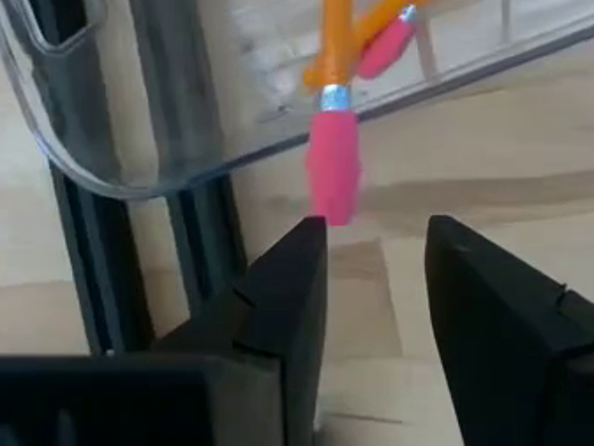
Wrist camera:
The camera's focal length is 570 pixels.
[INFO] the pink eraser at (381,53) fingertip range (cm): 11.8
